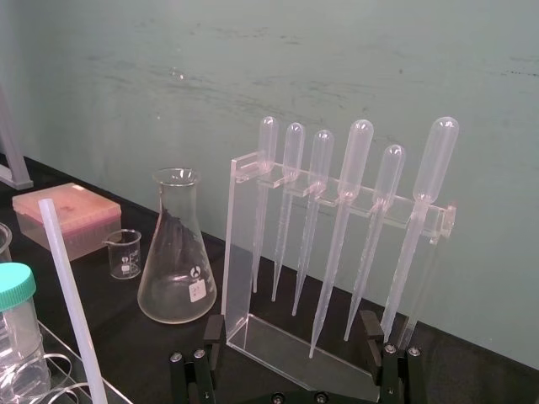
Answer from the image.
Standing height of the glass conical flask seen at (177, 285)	0.15 m.
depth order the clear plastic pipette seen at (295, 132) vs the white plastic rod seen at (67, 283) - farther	The clear plastic pipette.
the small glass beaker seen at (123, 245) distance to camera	0.39 m.
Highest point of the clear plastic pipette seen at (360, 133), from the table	0.23 m.
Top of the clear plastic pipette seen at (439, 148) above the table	0.24 m.
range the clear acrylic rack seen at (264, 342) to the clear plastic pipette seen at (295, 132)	0.21 m.
